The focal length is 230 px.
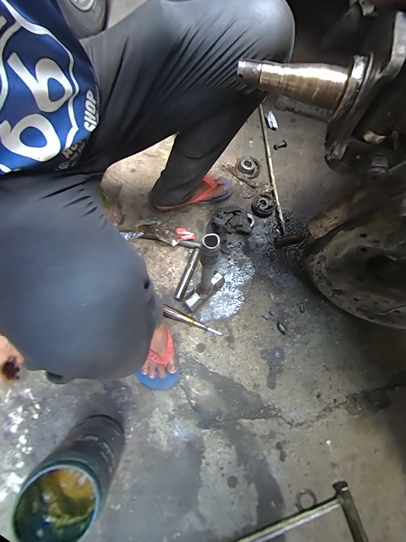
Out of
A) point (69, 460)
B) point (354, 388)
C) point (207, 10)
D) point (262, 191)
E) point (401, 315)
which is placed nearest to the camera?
point (207, 10)

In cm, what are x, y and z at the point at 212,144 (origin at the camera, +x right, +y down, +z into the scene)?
(2.4, -28.4, 51.8)

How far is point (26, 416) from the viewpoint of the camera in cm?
58.0

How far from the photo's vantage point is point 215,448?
0.546 meters

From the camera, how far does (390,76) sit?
222 mm

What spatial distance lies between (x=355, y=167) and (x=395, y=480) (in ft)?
2.325

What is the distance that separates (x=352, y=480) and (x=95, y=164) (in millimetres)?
862

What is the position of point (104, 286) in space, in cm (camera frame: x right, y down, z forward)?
(-7.1, 1.1, 17.3)

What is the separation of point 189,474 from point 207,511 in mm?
82

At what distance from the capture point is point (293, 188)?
0.769 metres

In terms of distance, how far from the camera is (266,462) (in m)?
0.533

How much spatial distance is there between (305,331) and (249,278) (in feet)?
0.697

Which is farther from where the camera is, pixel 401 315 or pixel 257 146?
pixel 257 146

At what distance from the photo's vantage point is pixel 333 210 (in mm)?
428

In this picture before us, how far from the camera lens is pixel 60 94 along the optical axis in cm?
27.3

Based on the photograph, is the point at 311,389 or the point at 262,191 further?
the point at 262,191

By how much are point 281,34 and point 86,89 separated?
29.9 cm

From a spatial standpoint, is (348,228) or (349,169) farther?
(348,228)

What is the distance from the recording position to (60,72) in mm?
265

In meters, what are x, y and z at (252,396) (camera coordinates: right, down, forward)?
(0.132, 0.323, 0.584)

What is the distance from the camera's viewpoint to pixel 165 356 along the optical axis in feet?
1.892

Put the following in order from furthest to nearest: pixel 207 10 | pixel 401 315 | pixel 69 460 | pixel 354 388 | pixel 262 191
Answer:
1. pixel 262 191
2. pixel 354 388
3. pixel 401 315
4. pixel 69 460
5. pixel 207 10
